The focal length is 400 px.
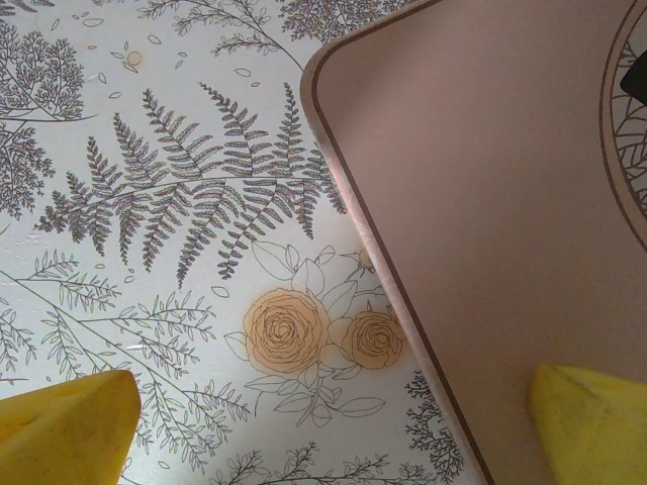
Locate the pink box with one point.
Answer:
[505,202]

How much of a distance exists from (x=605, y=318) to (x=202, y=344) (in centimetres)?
15.9

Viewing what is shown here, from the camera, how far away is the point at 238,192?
192mm

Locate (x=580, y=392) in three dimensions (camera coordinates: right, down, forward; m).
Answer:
(0.050, 0.029, 0.076)

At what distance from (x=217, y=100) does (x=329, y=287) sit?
0.358 feet

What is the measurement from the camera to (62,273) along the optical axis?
0.641 ft

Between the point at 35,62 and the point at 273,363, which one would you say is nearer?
the point at 273,363

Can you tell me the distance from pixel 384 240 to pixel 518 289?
0.127ft

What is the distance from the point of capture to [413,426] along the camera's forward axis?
17.6 cm

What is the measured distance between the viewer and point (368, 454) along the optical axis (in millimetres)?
176

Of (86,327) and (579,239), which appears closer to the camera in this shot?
(579,239)

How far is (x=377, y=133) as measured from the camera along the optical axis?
10.3 cm

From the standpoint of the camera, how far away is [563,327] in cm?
10.3

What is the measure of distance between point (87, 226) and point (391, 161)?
0.547 ft

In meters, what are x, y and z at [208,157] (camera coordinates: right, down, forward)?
(-0.059, -0.043, 0.195)

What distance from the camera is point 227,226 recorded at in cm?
19.1

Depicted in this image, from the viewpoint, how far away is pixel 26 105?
0.675 ft
